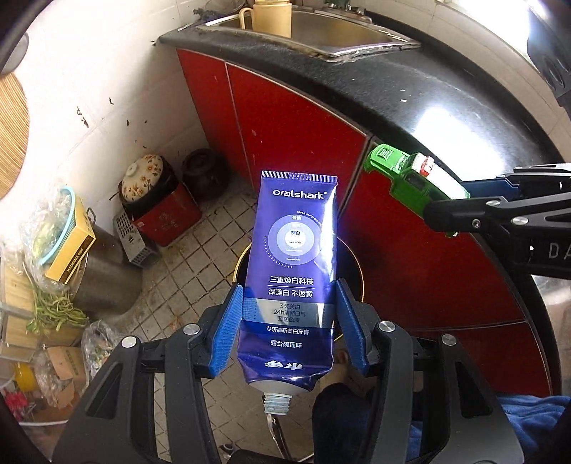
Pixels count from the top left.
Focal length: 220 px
**Tell me if the spot at column 414, row 120 is nearer to the camera than 10 cm.**
No

**Is the spot at column 194, row 300 less than 160 cm out from the lens?**
Yes

**checking depth order, the spot at column 249, row 279 or the spot at column 150, row 117 nearer the camera?**
The spot at column 249, row 279

**Give me the depth of the spot at column 382, row 286. Answer in centimeters.**
53 cm

**Which is closest to the camera between the spot at column 182, row 82 and the spot at column 445, row 190?**
The spot at column 445, row 190

**How far is it from the spot at column 194, row 300 over to the spot at column 249, row 279? Answer in centimeters.**
85 cm

**I'm wondering how far the spot at column 182, row 82 is from the spot at column 382, row 286. Answer in centimeters.**
99 cm

